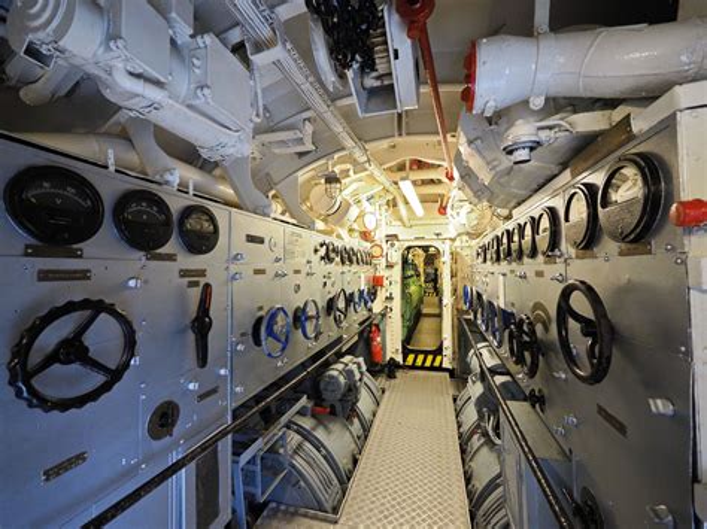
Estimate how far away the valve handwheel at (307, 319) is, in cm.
253.8
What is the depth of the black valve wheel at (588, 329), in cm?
103.9
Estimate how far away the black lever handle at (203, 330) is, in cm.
137.8
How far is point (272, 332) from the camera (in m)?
1.985
